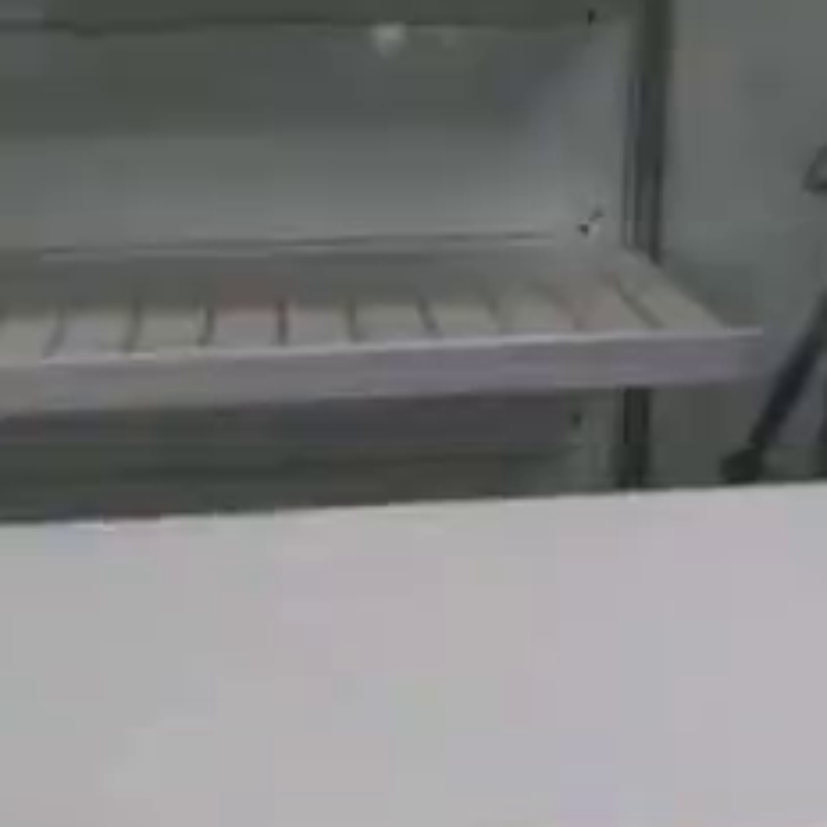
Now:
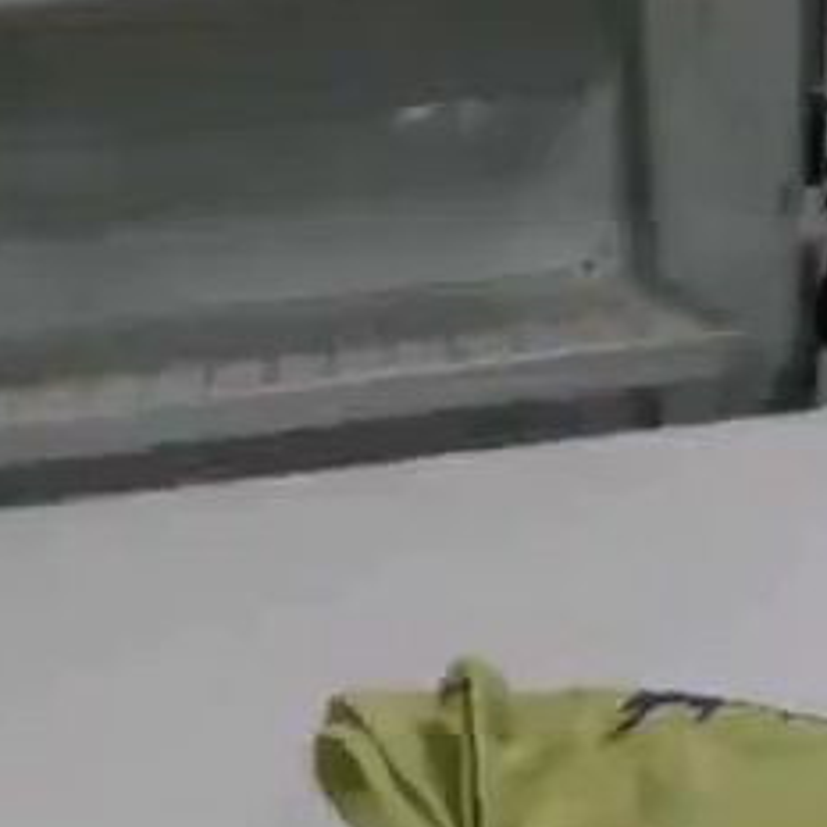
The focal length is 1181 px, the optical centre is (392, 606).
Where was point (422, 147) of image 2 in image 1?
[404, 74]
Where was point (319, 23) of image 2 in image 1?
out of view
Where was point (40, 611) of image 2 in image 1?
out of view
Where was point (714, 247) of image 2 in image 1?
[739, 225]
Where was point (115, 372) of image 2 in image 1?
[22, 312]
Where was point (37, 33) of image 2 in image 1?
out of view
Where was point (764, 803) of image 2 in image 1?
out of view
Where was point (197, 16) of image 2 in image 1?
out of view
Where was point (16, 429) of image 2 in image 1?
out of view
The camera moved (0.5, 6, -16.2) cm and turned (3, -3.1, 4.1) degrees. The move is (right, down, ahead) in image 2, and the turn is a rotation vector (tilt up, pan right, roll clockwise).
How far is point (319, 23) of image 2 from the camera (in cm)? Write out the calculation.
Same point in image 1: out of view, so can't triangulate
Depth by eye ~ 124.5 cm
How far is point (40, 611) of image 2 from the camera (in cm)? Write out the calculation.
Same point in image 1: out of view, so can't triangulate
Depth by eye ~ 47.9 cm
